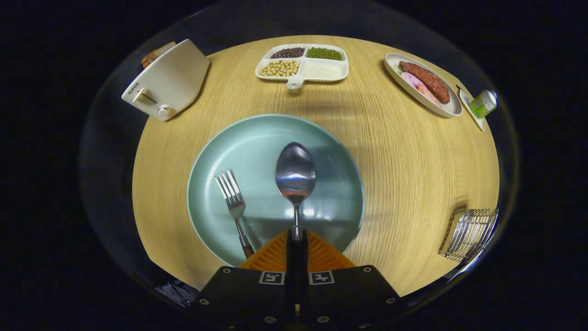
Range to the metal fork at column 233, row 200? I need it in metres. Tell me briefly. Close to 0.176 m.
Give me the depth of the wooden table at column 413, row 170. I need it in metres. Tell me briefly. 0.167 m, roughly.
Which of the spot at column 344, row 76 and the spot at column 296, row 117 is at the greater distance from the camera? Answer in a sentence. The spot at column 344, row 76 is further away.
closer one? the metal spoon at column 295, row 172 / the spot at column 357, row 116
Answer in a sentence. The metal spoon at column 295, row 172 is nearer the lens.
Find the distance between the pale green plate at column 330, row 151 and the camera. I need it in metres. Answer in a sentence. It's 0.166 m away.
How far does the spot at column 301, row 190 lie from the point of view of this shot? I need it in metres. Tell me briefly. Approximately 0.151 m.
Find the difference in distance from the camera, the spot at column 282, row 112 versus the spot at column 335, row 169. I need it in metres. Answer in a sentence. The spot at column 282, row 112 is 0.039 m farther back.
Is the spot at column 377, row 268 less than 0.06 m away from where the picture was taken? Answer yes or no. No
